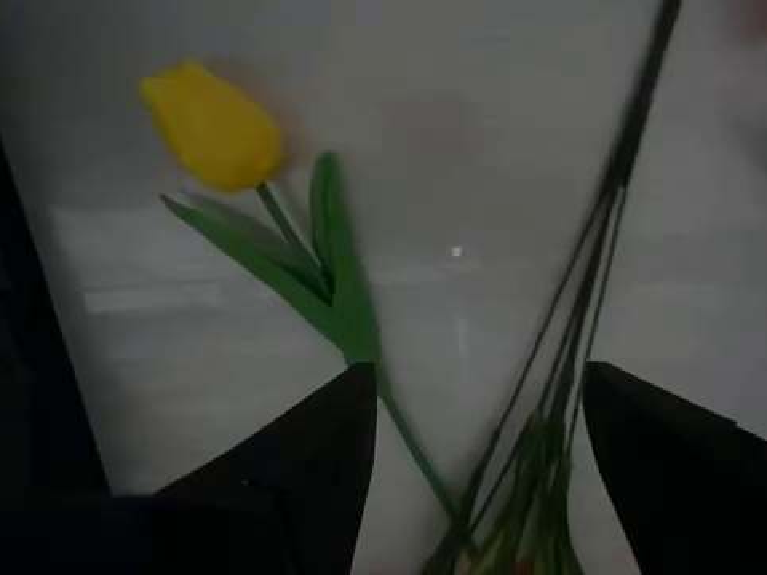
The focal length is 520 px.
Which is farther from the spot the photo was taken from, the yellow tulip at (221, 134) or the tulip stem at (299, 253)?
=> It would be the tulip stem.
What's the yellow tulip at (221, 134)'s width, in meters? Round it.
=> It's about 0.03 meters across.
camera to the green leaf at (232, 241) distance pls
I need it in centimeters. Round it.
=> It's roughly 21 centimeters from the lens.
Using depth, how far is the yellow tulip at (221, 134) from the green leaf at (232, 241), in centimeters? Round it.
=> Best guess: 5 centimeters.
